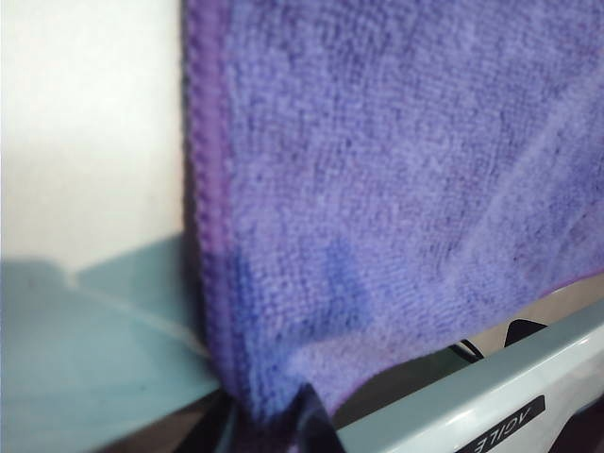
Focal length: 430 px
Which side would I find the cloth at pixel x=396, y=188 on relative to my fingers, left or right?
right
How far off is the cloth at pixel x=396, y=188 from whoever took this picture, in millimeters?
98
